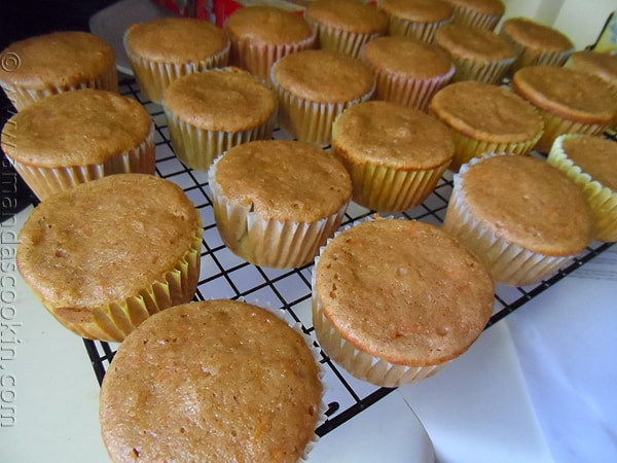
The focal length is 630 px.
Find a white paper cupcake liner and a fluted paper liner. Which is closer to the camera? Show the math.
White paper cupcake liner: at (88, 172), depth ≈ 27.4 cm
Fluted paper liner: at (134, 305), depth ≈ 23.3 cm
Compare the depths: 23.3 < 27.4
Answer: fluted paper liner
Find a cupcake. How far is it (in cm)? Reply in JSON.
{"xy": [111, 252], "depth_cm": 23.6}
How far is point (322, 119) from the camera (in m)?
0.343
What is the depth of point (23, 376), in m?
0.250
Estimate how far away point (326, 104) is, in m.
0.333
